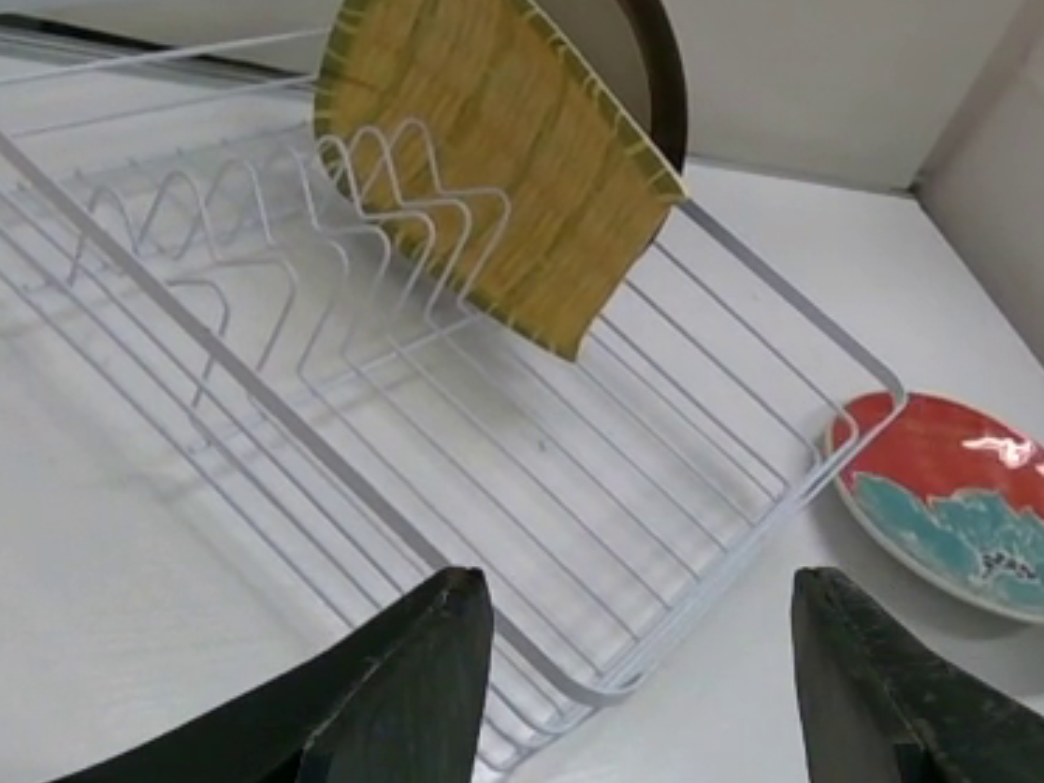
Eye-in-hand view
**Given the dish rack at (x=369, y=422) and the red-and-teal plate at (x=961, y=492), return the one closer to the camera.**
dish rack

**The woven yellow plate at (x=442, y=43): how wide, in cm? Round it.**
20

**how far is the woven yellow plate at (x=442, y=43) from the red-and-teal plate at (x=961, y=492) in real life
Report lengths in cm. Round it.**
42

